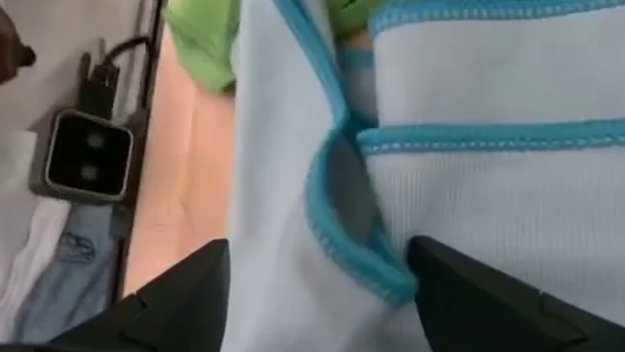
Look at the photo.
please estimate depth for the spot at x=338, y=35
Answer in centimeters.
around 17.1 cm
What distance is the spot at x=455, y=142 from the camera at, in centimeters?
around 11.9 cm
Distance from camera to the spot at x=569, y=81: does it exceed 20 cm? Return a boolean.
false
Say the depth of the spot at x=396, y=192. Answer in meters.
around 0.119 m
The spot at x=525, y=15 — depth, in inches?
around 5.0 in
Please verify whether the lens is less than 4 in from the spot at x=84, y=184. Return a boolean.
false
